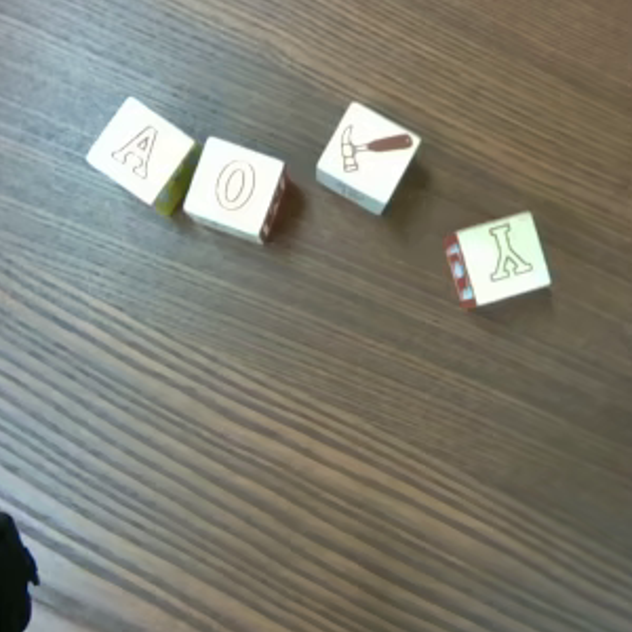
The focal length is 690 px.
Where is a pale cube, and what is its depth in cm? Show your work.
Location: (144, 152)
Opposite edges: (126, 188), (169, 125)
Span in pixels = √((169 − 126)² + (188 − 125)²) = 76 px
Actual span ≈ 2.8 cm
Distance from the camera = focal length × actual span / span in pixels = 690 × 2.8 / 76 = 25.4 cm
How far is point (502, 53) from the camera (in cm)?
29.1
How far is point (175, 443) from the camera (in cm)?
28.1
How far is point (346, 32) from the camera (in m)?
0.287
